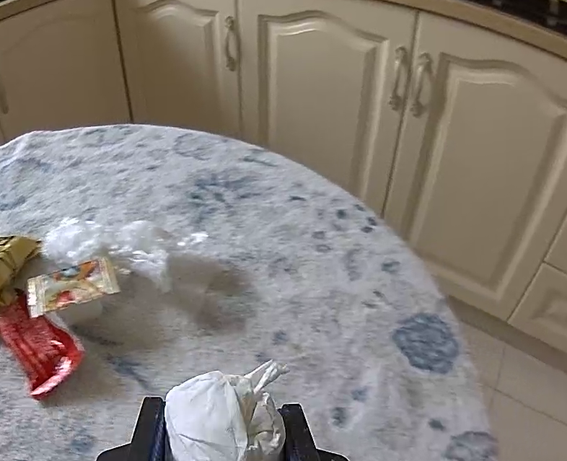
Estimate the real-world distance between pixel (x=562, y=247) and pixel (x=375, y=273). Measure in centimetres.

83.3 cm

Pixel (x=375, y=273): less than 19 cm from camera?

No

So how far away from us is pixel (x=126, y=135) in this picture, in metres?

0.400 m

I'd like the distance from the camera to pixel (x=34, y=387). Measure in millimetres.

194 mm

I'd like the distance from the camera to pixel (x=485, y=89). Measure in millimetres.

797 mm

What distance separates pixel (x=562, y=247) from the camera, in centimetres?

87.4 cm

